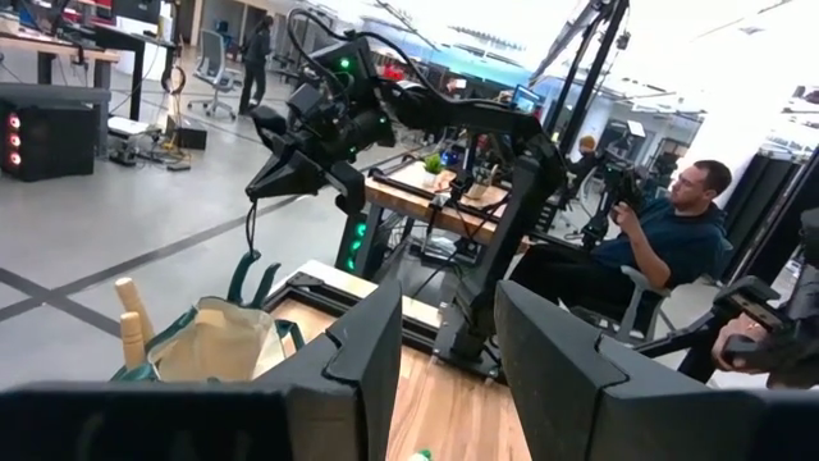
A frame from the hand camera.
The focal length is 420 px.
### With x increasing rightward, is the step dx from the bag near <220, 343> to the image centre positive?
Yes.

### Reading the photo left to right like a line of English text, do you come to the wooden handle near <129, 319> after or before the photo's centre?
Before.

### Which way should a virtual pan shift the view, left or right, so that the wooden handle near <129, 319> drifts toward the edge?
Right.

